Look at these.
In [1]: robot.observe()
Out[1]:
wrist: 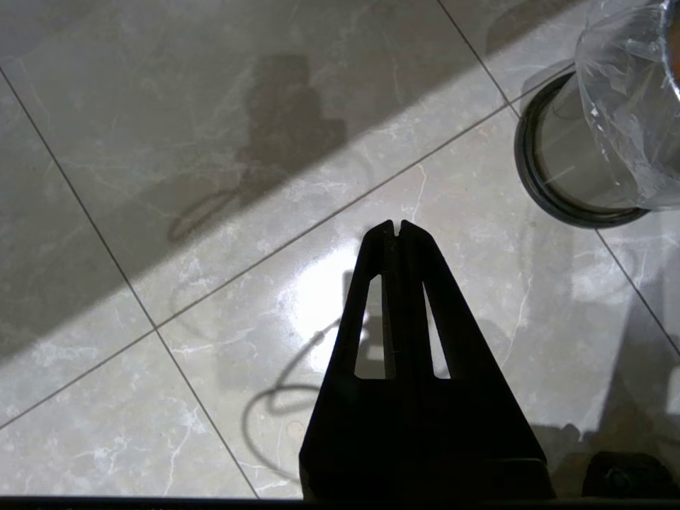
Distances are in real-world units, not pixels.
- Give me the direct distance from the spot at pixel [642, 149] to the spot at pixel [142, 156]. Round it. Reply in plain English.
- Just about 64 cm.
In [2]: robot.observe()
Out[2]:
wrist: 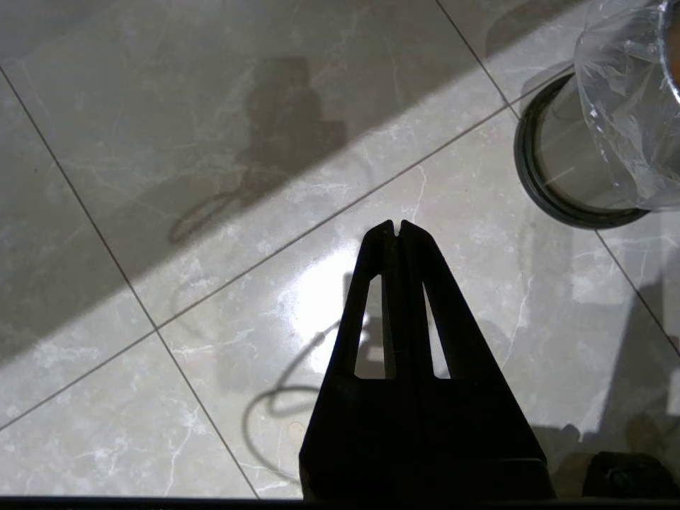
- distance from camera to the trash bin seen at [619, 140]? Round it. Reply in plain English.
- The camera is 42 cm from the trash bin seen at [619, 140].
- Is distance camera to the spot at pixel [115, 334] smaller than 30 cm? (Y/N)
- N
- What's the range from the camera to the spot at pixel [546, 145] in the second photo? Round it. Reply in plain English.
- Roughly 62 cm from the viewpoint.
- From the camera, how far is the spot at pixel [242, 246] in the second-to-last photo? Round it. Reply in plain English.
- Approximately 67 cm.
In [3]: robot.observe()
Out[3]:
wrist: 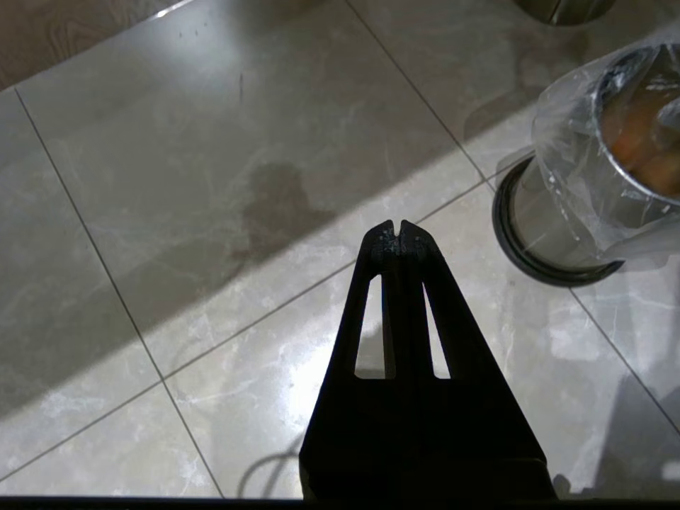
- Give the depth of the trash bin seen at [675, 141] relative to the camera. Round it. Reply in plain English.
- 53 cm.
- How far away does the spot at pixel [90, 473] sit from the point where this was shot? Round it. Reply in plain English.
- It's 67 cm away.
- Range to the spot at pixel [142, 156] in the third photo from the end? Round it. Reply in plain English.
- Depth: 69 cm.
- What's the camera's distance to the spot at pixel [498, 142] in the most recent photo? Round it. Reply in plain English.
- Around 81 cm.
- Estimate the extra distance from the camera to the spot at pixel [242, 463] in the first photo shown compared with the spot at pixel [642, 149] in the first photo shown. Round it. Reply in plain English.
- The spot at pixel [242, 463] in the first photo shown sits 24 cm further back.
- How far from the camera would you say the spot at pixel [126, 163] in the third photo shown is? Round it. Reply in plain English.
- Approximately 81 cm.
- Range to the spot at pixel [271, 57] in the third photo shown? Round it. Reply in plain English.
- That's 87 cm.
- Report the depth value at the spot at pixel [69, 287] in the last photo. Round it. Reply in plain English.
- It's about 75 cm away.
